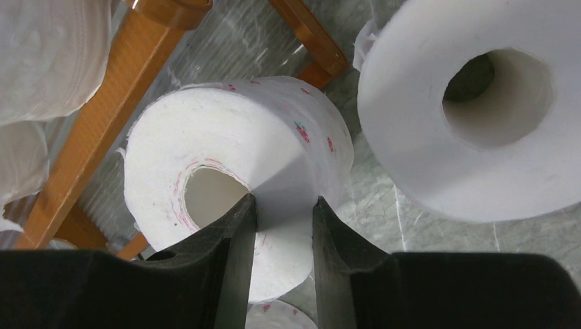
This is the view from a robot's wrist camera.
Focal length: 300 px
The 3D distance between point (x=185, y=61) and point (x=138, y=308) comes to 30.4 cm.
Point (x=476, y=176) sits 13.2 cm from the camera.
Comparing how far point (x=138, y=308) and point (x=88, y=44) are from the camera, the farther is point (x=88, y=44).
